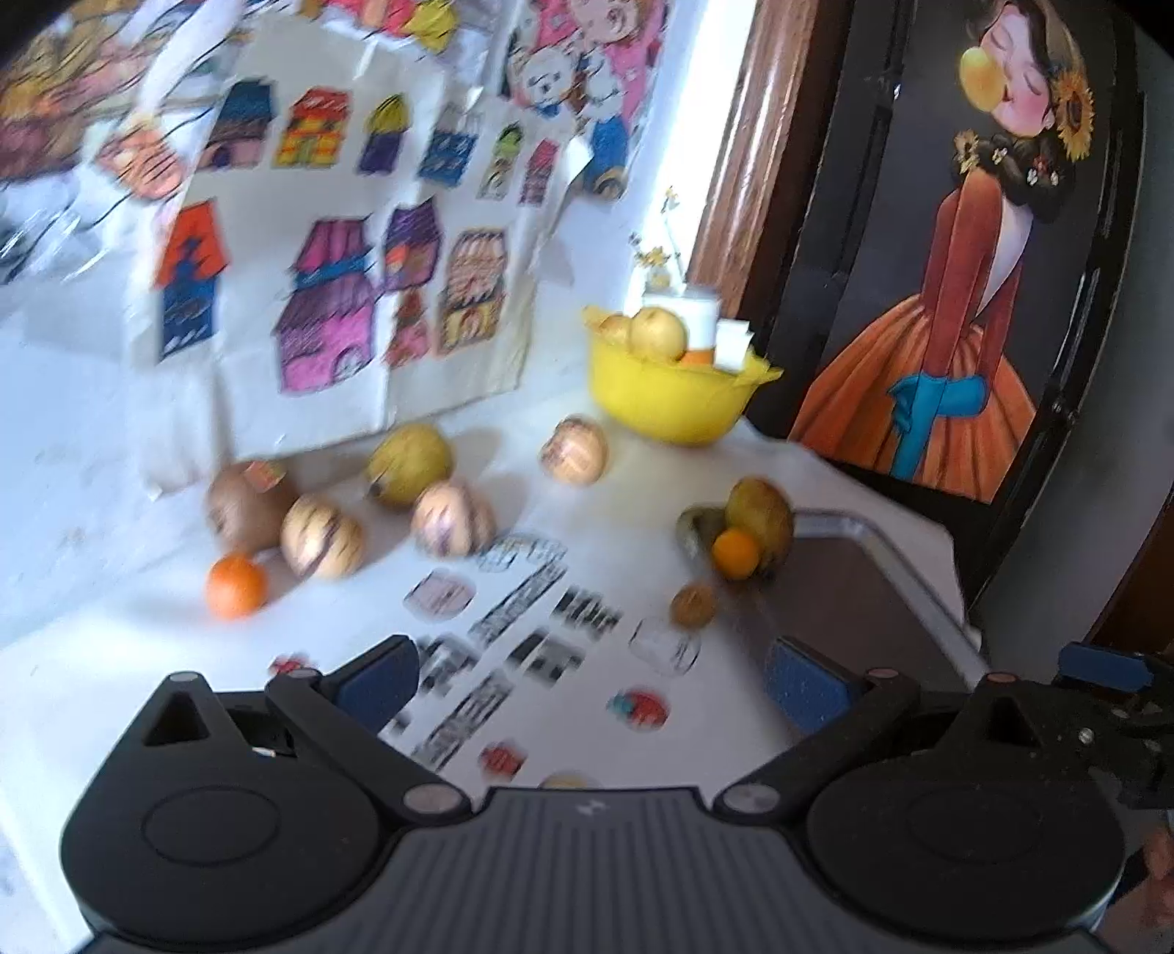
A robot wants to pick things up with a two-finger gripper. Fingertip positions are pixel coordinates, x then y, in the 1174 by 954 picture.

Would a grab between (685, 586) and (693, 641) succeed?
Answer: Yes

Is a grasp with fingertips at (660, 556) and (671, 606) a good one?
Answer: No

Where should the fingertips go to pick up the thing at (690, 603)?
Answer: [[679, 578], [680, 647]]

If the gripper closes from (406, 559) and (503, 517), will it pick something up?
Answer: Yes

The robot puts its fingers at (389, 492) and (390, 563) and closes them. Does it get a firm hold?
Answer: No

